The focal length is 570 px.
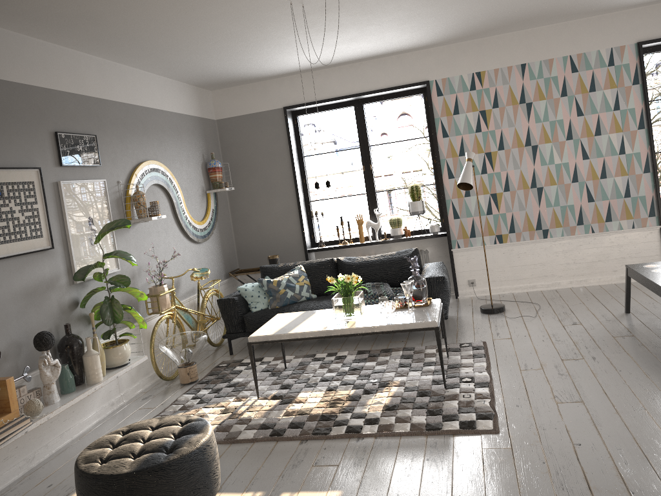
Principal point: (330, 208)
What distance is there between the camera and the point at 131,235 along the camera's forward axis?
526cm

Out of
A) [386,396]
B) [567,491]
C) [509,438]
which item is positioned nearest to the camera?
[567,491]

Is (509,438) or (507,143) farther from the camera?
(507,143)

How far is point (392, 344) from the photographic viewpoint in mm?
5371

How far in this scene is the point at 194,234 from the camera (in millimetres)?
6382

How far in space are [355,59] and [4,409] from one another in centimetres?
501

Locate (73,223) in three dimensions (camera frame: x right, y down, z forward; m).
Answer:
(-2.02, 0.11, 4.49)

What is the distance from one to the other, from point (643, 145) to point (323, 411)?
4.73m

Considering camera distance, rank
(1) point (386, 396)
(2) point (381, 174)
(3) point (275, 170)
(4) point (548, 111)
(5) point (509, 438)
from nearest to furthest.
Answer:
(5) point (509, 438), (1) point (386, 396), (4) point (548, 111), (3) point (275, 170), (2) point (381, 174)

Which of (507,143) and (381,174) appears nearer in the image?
(507,143)

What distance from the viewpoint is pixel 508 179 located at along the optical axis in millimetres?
6671

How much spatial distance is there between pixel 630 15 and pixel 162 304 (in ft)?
18.9

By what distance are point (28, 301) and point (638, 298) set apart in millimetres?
5482

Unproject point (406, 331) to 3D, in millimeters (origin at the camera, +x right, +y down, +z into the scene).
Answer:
(545, 874, 4071)

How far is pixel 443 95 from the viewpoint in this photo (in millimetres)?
6769

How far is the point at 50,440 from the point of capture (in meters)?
3.99

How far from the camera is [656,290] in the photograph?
4396 mm

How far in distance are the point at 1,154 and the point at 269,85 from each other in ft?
12.6

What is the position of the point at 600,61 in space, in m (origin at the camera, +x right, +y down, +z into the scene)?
(3.01, -1.65, 6.36)

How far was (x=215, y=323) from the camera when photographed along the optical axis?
21.9 ft

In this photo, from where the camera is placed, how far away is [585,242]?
21.4 ft

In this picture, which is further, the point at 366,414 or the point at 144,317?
the point at 144,317

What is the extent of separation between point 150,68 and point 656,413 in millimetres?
5182
